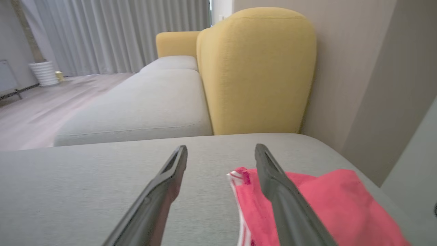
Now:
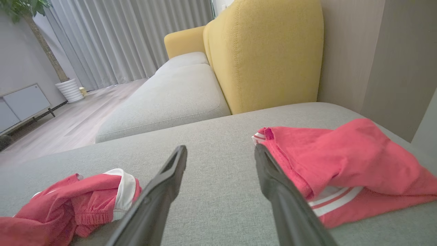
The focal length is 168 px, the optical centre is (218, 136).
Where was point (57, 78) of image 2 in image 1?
[31, 57]
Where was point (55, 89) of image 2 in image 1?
[27, 68]
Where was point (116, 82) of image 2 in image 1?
[98, 72]
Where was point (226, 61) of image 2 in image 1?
[213, 77]
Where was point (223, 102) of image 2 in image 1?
[206, 117]
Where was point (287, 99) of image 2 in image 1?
[270, 125]
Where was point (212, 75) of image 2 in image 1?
[199, 84]
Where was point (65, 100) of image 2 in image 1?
[37, 83]
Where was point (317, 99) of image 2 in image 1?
[300, 128]
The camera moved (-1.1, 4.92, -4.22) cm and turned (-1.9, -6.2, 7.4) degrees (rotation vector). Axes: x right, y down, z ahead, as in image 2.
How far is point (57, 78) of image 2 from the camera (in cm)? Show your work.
In image 1: (31, 57)
Lens distortion: too large to triangulate
Depth by eye ≈ 287.3 cm
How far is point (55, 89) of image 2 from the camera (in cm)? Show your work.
In image 1: (27, 68)
Lens distortion: too large to triangulate
Depth by eye ≈ 280.6 cm
